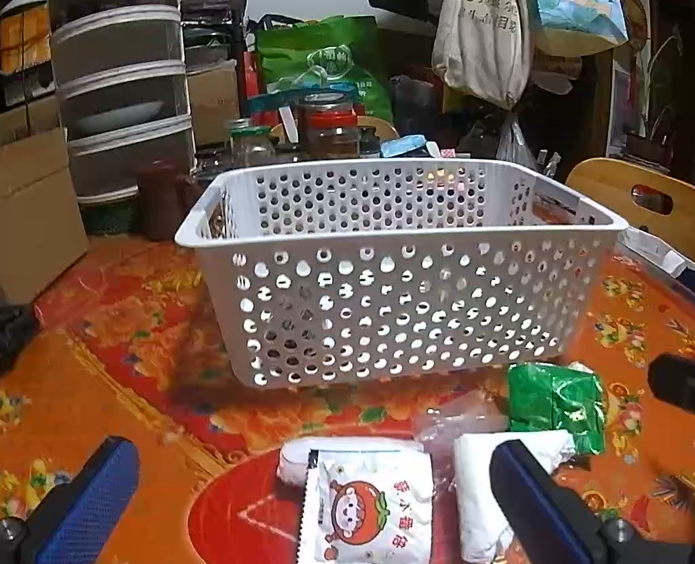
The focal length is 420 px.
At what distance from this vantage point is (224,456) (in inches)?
9.29

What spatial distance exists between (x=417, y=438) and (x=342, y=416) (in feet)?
0.186

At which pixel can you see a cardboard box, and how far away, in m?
[9, 210], 0.366 m

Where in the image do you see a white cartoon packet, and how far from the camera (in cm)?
[368,517], 17.8 cm

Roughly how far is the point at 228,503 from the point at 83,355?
224 millimetres

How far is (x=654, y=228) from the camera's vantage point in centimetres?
68.5

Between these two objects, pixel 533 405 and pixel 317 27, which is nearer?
pixel 533 405

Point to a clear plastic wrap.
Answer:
(454,423)

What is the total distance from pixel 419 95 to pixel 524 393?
118.9cm

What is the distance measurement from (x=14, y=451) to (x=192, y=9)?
3.599 ft

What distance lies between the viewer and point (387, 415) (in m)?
0.270

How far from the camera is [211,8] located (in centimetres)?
89.5

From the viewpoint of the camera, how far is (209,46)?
2.903ft

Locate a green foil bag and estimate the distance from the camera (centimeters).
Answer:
(558, 406), 23.8 centimeters

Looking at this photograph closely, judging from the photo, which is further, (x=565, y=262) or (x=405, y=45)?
(x=405, y=45)

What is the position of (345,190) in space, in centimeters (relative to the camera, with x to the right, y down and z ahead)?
(-0.1, -9.2, 41.4)

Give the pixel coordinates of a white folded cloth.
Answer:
(487, 500)

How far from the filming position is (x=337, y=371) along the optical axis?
27.2 centimetres

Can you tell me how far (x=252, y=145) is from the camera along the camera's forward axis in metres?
0.571

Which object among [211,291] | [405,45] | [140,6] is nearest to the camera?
[211,291]

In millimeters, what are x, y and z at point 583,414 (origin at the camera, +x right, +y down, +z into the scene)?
(157, 83, 231)

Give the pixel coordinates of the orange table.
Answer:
(126,428)

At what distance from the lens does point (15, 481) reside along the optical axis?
192 millimetres
